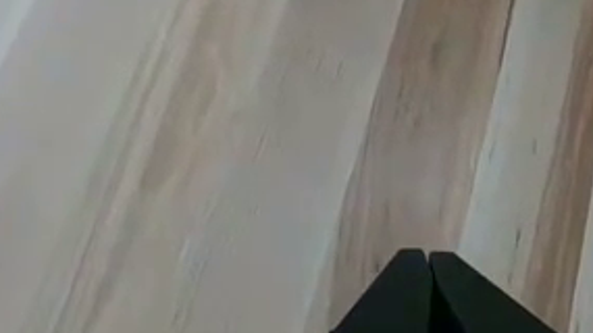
From this vantage point, how far off is pixel x=59, y=248?
(A) 23.6 cm
(B) 13.2 cm
(C) 42.2 cm
(D) 75.5 cm
A

Estimate, in the real 3D scene, the distance from pixel x=277, y=186 to pixel x=117, y=142.
(A) 12.1 cm
(B) 5.9 cm
B

Under 60 cm from the camera, pixel x=552, y=146?
(A) No
(B) Yes
B

So how far away from us is pixel x=367, y=123 in this picture?
(A) 6.3 cm
(B) 25.0 cm
(C) 12.6 cm
B

From pixel x=367, y=123, how far is pixel x=477, y=213?
(A) 19.8 cm
(B) 2.7 cm
(C) 10.2 cm
(D) 5.2 cm
D

